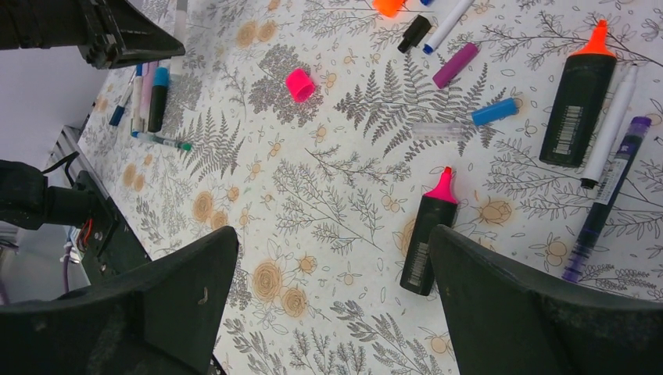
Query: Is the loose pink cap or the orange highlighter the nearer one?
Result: The orange highlighter.
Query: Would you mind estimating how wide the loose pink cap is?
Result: 1.4 inches.
